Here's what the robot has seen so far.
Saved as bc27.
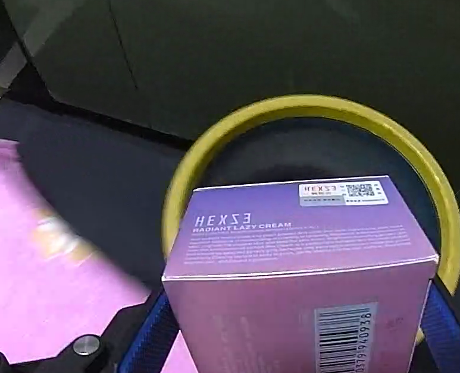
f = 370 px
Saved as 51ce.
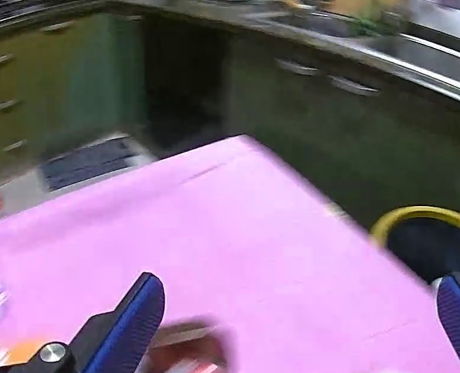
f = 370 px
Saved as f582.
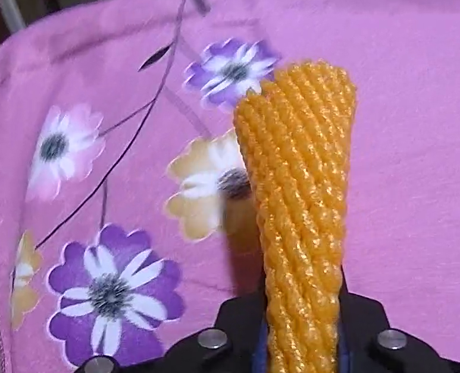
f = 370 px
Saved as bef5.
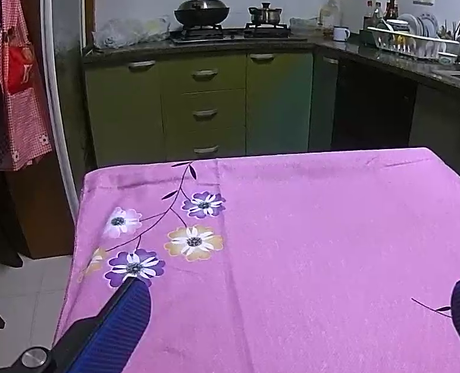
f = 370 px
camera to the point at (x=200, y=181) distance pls 0.573 m
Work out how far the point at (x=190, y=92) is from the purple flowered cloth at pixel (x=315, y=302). 1.682 m
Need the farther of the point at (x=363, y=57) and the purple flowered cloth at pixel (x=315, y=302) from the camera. the point at (x=363, y=57)
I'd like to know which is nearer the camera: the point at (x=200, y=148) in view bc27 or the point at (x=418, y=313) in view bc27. the point at (x=418, y=313) in view bc27
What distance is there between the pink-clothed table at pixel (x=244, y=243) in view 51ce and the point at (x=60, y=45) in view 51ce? 1.588 m
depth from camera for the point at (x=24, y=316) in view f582 0.161 m
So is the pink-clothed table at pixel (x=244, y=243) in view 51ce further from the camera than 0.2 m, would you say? yes
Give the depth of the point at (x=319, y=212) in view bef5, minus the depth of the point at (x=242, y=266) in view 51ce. 0.097 m
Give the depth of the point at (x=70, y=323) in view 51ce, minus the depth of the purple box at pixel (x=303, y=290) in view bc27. 0.234 m
